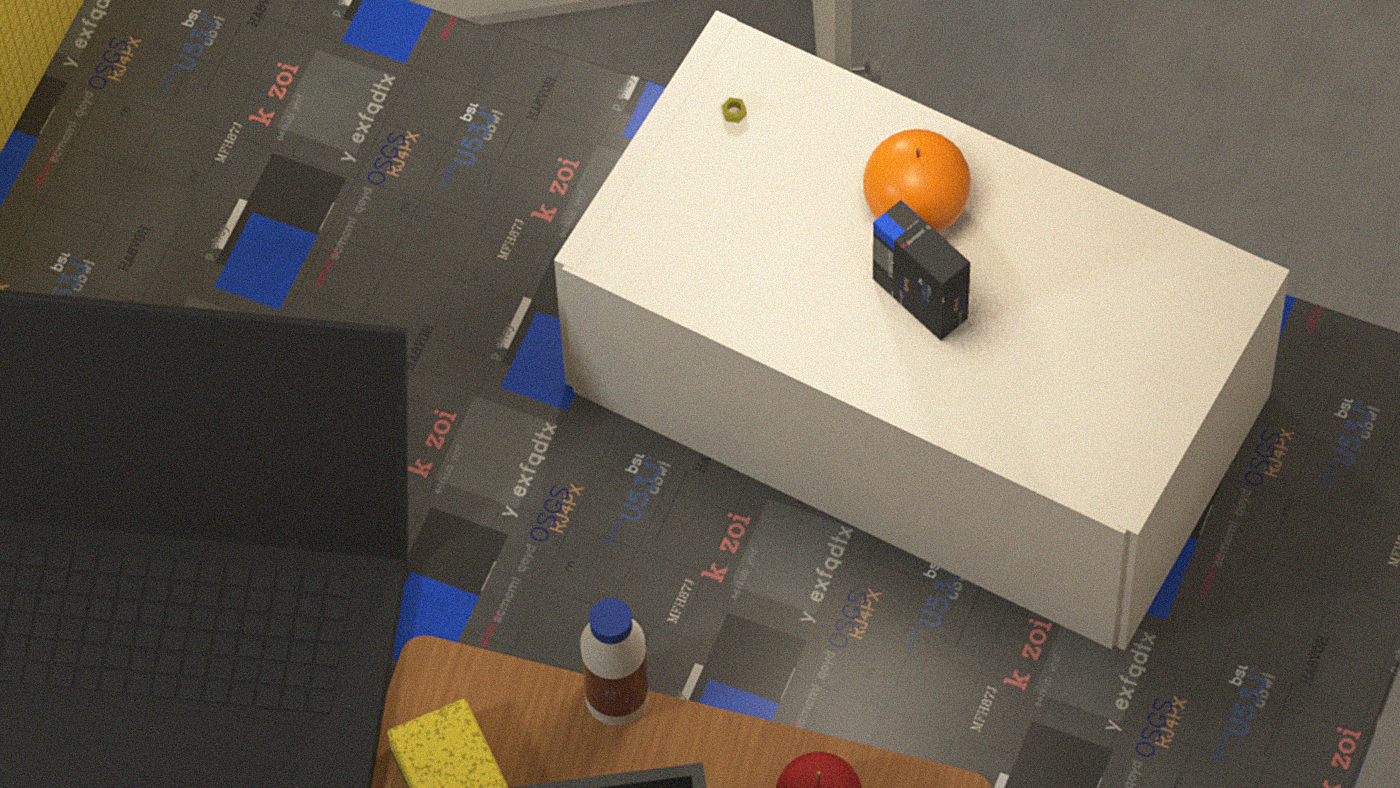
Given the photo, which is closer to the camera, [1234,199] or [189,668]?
[189,668]

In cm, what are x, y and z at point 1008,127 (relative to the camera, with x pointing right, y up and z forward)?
(29.8, 25.8, 498.4)

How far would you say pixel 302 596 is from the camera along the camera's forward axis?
3774 mm

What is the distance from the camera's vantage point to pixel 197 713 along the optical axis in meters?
3.731

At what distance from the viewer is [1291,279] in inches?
192.76

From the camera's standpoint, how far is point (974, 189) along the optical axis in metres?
3.732

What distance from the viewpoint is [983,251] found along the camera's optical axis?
3707 mm

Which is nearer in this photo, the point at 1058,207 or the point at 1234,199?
the point at 1058,207

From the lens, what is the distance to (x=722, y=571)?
3794 mm

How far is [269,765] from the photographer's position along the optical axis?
3.710m

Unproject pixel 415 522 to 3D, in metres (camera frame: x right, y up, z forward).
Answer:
(-0.211, -0.095, 3.819)

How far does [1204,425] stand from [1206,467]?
0.092m

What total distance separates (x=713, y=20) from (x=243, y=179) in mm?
410

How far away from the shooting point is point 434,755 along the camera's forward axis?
3.689 m

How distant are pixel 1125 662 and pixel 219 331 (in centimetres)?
69.9

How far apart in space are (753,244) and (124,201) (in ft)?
1.773
